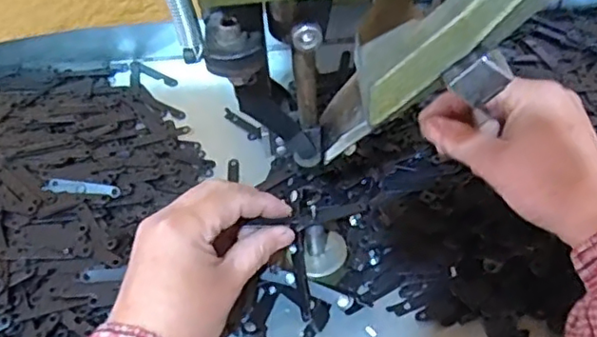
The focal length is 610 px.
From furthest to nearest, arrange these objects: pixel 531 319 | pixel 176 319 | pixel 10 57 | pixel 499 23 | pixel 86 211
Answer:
pixel 10 57
pixel 86 211
pixel 531 319
pixel 176 319
pixel 499 23

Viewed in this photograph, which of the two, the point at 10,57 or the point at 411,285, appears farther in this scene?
the point at 10,57

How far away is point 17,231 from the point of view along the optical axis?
1.392 ft

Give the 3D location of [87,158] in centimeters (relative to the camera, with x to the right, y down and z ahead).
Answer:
(-16.4, -0.8, 47.8)

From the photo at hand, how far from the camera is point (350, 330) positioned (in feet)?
1.267

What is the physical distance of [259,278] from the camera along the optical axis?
40.3 centimetres

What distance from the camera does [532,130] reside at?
13.18 inches

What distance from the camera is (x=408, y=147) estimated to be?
0.461m

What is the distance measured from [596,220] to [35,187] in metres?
0.373

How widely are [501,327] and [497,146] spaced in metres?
0.114

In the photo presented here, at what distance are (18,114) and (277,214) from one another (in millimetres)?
272

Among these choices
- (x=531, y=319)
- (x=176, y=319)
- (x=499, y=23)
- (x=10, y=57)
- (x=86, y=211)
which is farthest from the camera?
(x=10, y=57)

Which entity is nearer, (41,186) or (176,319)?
(176,319)

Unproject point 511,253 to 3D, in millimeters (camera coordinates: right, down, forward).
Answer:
(137, 55, 395)

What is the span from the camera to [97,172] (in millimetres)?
466

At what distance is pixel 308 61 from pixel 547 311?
0.223 meters

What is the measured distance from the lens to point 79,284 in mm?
403

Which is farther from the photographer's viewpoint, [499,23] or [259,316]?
[259,316]

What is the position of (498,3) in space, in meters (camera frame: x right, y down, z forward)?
(0.075, -0.062, 0.230)

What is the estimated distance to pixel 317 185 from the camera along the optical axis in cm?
45.2

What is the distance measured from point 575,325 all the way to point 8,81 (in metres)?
0.494

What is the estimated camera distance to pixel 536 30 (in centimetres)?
55.9

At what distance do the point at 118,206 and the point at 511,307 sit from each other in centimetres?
27.9
